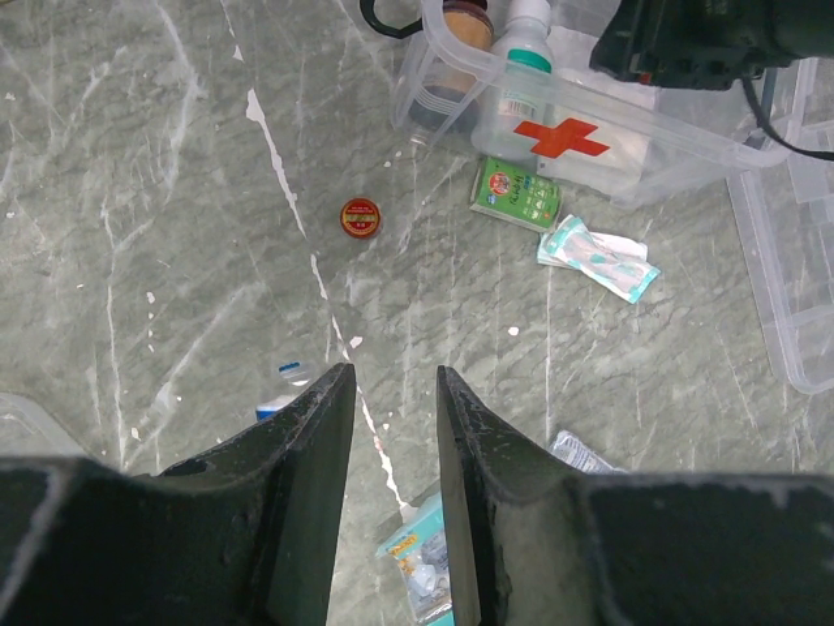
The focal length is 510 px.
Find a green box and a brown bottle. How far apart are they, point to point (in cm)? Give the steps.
Green box: pixel (511, 194), depth ≈ 34.4 cm
Brown bottle: pixel (447, 85), depth ≈ 27.6 cm
Difference in the image plane ≈ 6.4 cm
Depth difference = 34.4 − 27.6 = 6.8 cm
Straight-line distance = √(difference in the image plane² + depth difference²) = √(6.4² + 6.8²) = 9.3 cm
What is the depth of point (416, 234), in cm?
35.0
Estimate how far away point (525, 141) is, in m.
0.321
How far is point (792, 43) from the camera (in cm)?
21.3
